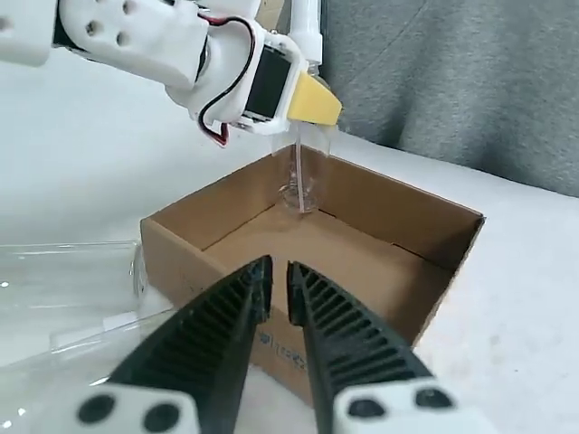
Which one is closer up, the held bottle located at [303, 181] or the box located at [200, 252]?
The box.

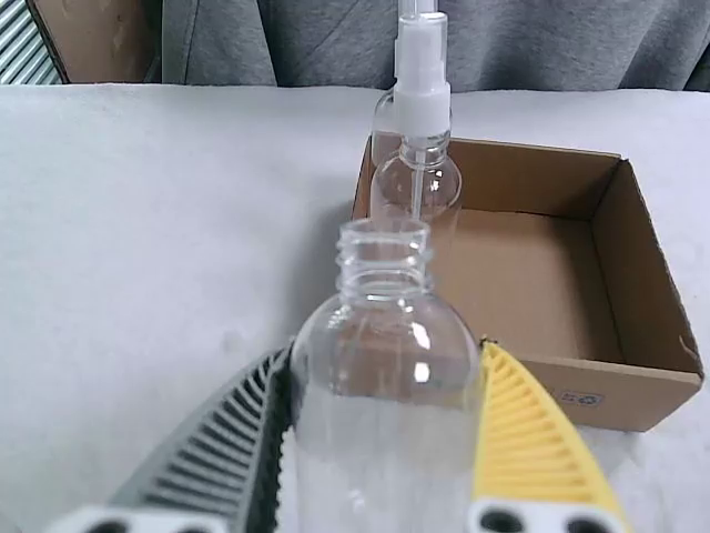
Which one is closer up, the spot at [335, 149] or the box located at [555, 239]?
The box located at [555, 239].

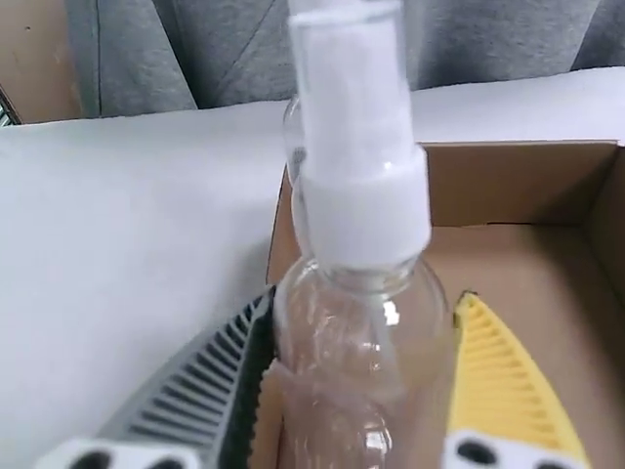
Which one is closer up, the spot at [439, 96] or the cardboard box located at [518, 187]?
The cardboard box located at [518, 187].

